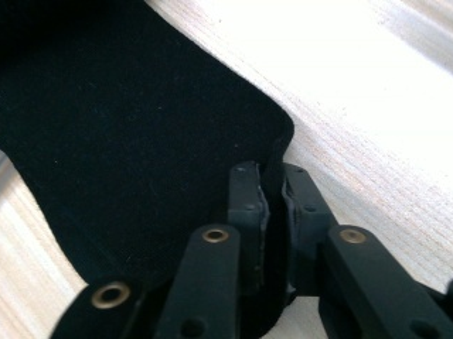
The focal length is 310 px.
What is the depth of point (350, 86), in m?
0.11
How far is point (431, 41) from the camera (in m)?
0.11
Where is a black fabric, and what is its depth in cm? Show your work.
Position in the image: (123, 120)
Endpoints: (57, 239), (249, 85)
Size in pixels = sqrt((249 - 57)**2 + (239 - 85)**2) = 246 px
Physical size ~ 9.1 cm
Depth = focal length * physical size / size in pixels = 310 * 9.1 / 246 = 11.5 cm
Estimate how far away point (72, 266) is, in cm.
11.6
